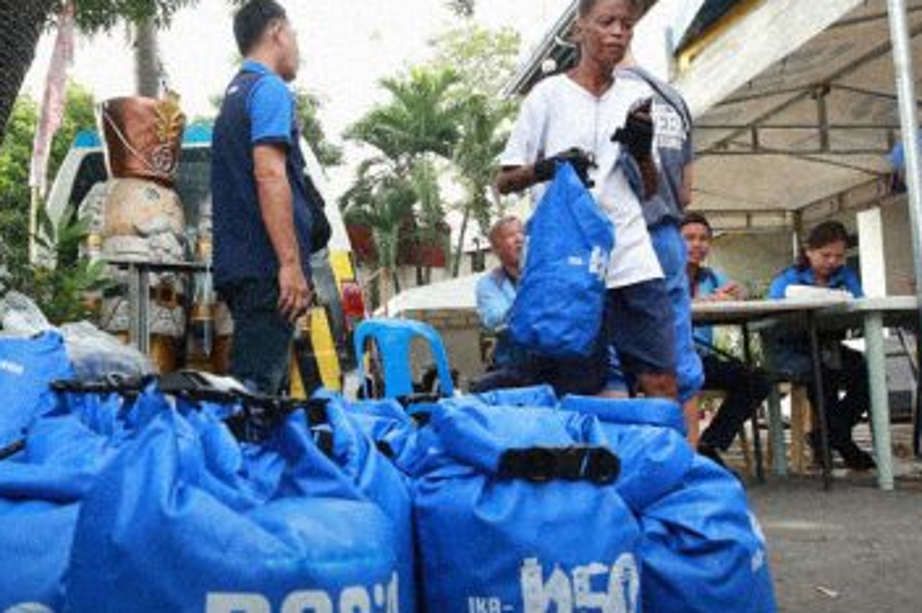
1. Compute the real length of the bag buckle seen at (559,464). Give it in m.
0.140 metres.
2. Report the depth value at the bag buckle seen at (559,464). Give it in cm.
123.1 centimetres.
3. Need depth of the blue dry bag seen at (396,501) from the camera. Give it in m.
1.232 metres.
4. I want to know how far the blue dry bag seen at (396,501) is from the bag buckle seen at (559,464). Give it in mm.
193 millimetres.
